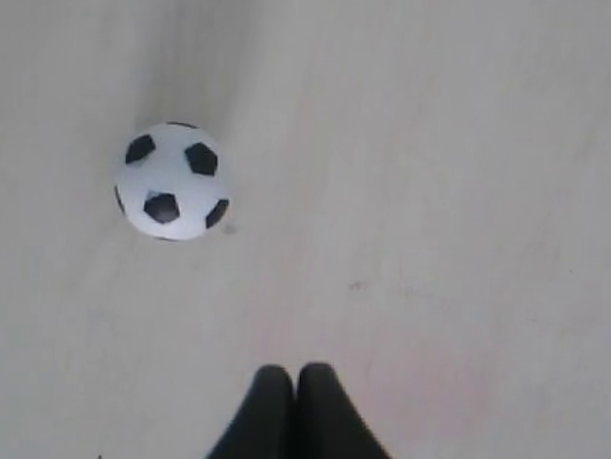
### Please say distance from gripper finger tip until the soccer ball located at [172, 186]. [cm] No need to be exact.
approx 9cm

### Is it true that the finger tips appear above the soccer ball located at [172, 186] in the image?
no

